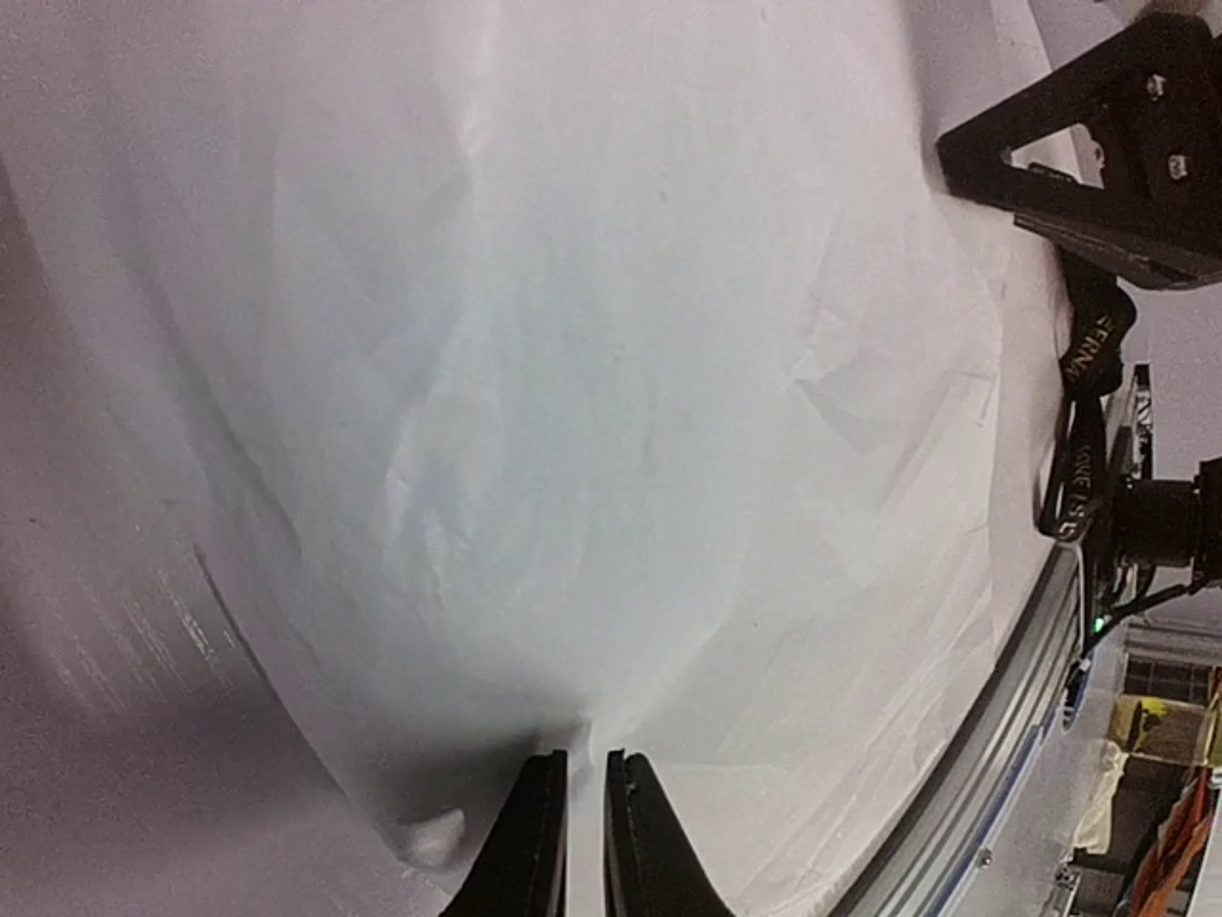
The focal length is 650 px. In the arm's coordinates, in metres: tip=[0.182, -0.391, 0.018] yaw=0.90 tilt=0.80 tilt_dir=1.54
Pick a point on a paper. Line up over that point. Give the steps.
Paper: pixel (573, 383)
Going straight down, the gripper lands at: (540, 743)
Error right in the picture ≈ 0.004 m
Error up in the picture ≈ 0.062 m
Picture right, in the arm's axes = (cos(yaw), sin(yaw)) = (cos(0.90), sin(0.90)) = (0.622, 0.783)
Picture up, in the arm's axes = (-sin(yaw), cos(yaw)) = (-0.783, 0.622)
Move = error right × picture right + error up × picture up = 0.004 × (0.622, 0.783) + 0.062 × (-0.783, 0.622) = (-0.046, 0.042) m
Target = tip + move = (0.182, -0.391) + (-0.046, 0.042) = (0.136, -0.349) m
Length of the move = √((-0.046)² + 0.042²) = 0.062 m
Lined up before moving (within 0.02 m)? 0.062 ≥ 0.02, so no
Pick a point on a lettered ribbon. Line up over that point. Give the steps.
Lettered ribbon: pixel (1085, 411)
Going straight down, the gripper lands at: (540, 743)
Error right in the picture ≈ 0.355 m
Error up in the picture ≈ 0.071 m
Picture right, in the arm's axes = (cos(yaw), sin(yaw)) = (cos(0.90), sin(0.90)) = (0.622, 0.783)
Picture up, in the arm's axes = (-sin(yaw), cos(yaw)) = (-0.783, 0.622)
Move = error right × picture right + error up × picture up = 0.355 × (0.622, 0.783) + 0.071 × (-0.783, 0.622) = (0.165, 0.322) m
Target = tip + move = (0.182, -0.391) + (0.165, 0.322) = (0.347, -0.069) m
Length of the move = √(0.165² + 0.322²) = 0.362 m
Lined up before moving (within 0.02 m)? 0.362 ≥ 0.02, so no
